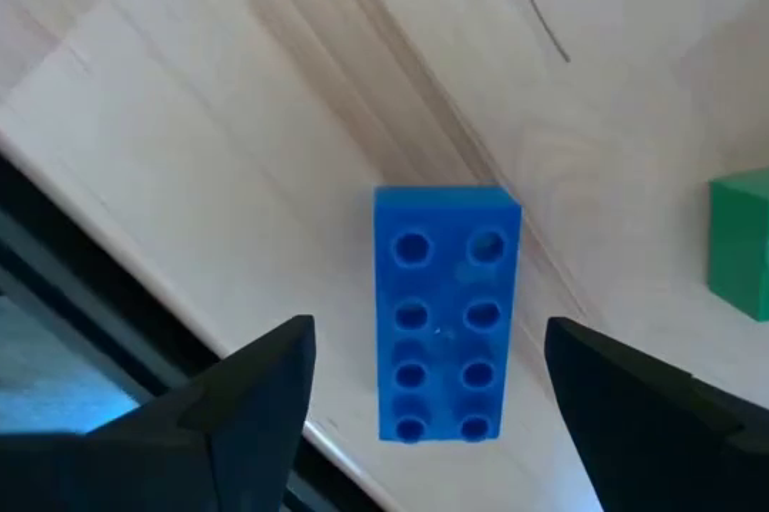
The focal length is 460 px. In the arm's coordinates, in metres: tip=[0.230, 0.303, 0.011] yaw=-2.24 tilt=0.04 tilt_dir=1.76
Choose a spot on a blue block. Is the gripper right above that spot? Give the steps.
Blue block: pixel (443, 316)
Where the gripper would land: (438, 330)
Gap right in the picture ≈ 0.001 m
Gap up in the picture ≈ 0.007 m
Picture right, in the arm's axes = (cos(yaw), sin(yaw)) = (cos(-2.24), sin(-2.24)) = (-0.620, -0.784)
Picture up, in the arm's axes = (-sin(yaw), cos(yaw)) = (0.784, -0.620)
Move = gap right × picture right + gap up × picture up = 0.001 × (-0.620, -0.784) + 0.007 × (0.784, -0.620) = (0.005, -0.005) m
New position = tip + move = (0.230, 0.303) + (0.005, -0.005) = (0.235, 0.298) m
Distance to move = √(0.005² + (-0.005)²) = 0.007 m
Lined up (within 0.02 m)? 0.007 < 0.02, so yes
